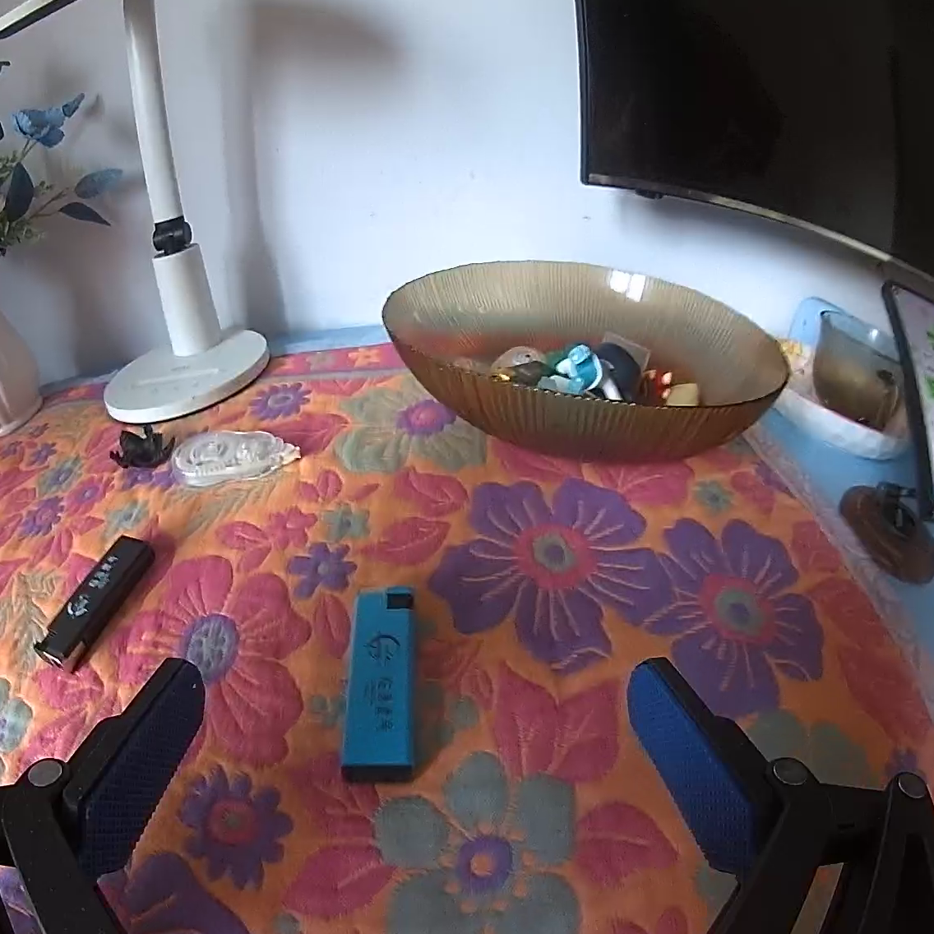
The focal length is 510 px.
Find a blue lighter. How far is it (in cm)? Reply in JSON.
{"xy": [381, 685], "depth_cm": 17.3}
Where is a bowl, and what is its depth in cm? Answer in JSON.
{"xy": [580, 420], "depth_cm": 22.1}
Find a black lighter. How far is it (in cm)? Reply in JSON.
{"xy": [99, 590], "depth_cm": 21.3}
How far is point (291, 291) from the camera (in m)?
0.48
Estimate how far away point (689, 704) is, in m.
0.08
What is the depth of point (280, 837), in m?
0.14
